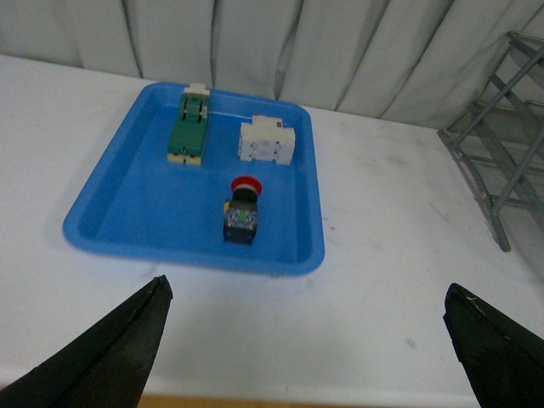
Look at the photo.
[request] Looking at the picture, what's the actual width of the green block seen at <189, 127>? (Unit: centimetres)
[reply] ~4.4 centimetres
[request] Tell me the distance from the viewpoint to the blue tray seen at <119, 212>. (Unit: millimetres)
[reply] ~382 millimetres
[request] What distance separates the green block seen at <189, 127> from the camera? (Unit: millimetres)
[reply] ~459 millimetres
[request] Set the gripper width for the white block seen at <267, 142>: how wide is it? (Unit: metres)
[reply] ~0.076 metres
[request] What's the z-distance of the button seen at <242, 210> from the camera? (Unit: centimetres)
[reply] ~37.4 centimetres
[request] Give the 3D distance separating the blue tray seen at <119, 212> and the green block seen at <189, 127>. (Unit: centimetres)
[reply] ~14.9 centimetres
